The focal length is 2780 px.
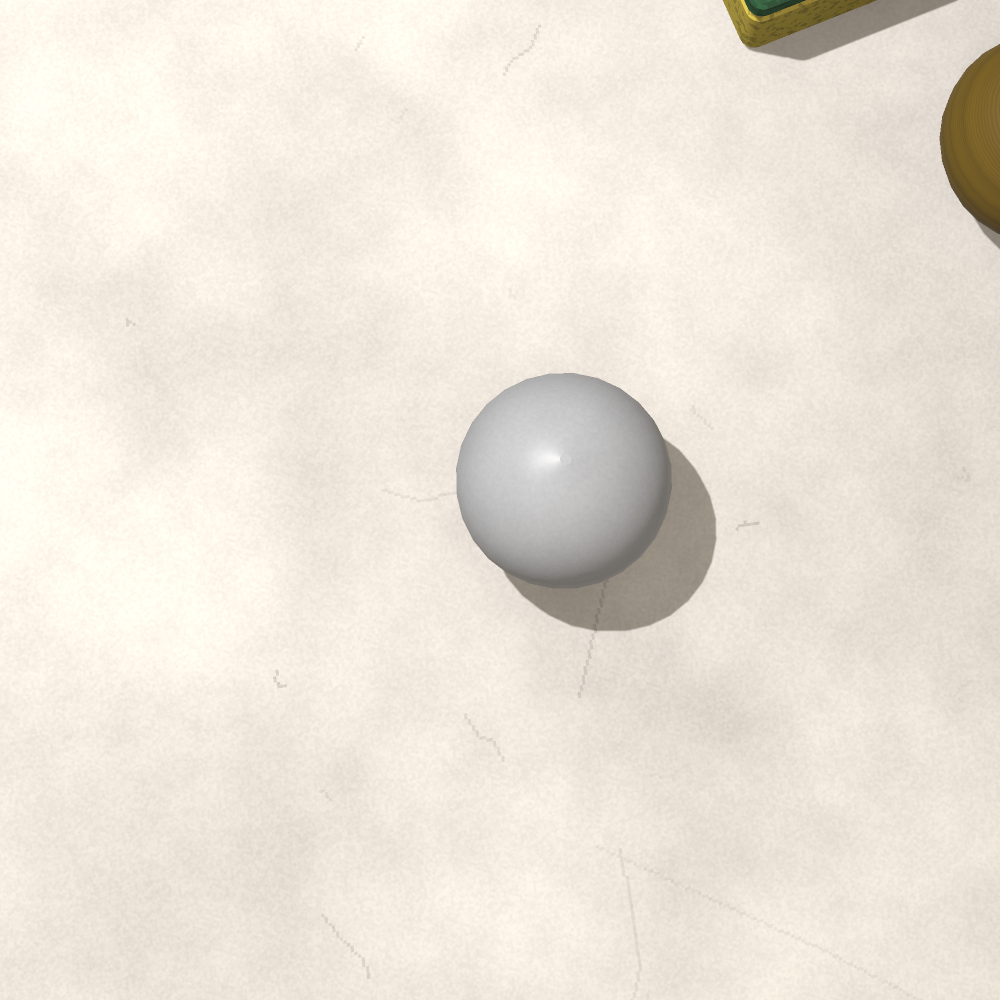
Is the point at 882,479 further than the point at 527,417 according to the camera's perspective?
Yes

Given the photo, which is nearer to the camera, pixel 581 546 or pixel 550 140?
pixel 581 546

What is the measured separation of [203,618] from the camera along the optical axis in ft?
1.862

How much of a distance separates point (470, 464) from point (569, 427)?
0.022m

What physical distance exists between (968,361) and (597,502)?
0.096 meters

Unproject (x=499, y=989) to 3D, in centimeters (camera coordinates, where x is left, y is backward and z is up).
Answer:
(0.0, -55.4, -9.7)

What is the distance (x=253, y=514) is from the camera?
0.572 meters

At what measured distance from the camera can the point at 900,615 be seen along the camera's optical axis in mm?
567

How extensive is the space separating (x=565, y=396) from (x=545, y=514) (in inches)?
0.94

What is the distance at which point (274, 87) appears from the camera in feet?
1.930

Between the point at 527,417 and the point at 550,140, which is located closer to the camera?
the point at 527,417

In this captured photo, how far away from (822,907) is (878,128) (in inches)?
6.43

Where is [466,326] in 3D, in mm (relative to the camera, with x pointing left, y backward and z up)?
(7, -579, 36)

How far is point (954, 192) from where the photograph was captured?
56.8cm

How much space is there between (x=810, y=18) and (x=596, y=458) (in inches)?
4.59

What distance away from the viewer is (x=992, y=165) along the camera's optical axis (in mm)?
549

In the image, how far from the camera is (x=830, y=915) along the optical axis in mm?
556

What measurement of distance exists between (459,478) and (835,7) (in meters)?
0.131

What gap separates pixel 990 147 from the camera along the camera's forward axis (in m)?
0.548

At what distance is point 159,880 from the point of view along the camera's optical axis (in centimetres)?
55.8

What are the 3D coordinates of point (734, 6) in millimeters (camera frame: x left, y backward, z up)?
(-49, -581, 103)
